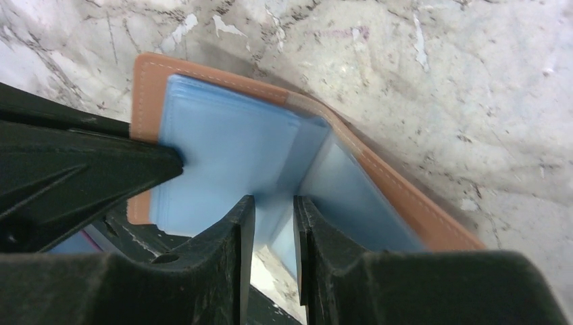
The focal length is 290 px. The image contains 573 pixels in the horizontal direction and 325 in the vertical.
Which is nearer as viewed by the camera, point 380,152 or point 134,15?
point 380,152

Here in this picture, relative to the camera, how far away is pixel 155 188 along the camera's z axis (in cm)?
14.2

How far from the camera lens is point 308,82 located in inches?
4.96

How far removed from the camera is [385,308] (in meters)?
0.03

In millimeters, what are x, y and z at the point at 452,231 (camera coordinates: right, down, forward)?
(60, 24, 106)

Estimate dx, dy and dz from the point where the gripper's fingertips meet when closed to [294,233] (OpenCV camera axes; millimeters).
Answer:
(10, 17, 3)

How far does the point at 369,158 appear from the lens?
117 millimetres

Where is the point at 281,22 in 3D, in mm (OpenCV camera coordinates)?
(-3, -59, 121)

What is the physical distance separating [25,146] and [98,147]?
0.02m

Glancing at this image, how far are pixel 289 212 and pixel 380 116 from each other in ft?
0.24

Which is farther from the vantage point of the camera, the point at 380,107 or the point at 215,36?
the point at 215,36

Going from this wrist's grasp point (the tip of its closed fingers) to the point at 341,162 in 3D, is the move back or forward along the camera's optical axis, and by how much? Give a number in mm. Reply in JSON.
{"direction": "back", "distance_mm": 23}

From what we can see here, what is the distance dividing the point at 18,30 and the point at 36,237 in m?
0.24

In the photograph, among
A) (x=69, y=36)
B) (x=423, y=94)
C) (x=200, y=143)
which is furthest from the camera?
(x=69, y=36)

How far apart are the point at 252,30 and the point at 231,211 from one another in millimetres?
79

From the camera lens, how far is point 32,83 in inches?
11.45

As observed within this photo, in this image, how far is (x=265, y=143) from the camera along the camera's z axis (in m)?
0.13

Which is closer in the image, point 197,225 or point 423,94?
point 423,94

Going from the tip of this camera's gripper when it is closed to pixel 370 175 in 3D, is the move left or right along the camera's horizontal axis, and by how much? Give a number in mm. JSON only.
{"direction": "right", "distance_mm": 40}

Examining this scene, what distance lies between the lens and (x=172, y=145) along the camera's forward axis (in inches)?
5.03

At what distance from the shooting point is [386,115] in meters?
0.11

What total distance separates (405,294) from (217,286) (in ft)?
0.16

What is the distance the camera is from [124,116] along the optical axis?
0.22 meters

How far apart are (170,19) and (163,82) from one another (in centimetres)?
6.4

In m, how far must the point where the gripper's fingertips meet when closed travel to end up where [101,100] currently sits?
0.18

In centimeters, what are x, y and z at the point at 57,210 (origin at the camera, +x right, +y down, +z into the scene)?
(-9.9, 2.0, 12.3)

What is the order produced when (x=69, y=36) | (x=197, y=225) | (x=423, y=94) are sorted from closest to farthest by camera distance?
(x=423, y=94) → (x=197, y=225) → (x=69, y=36)
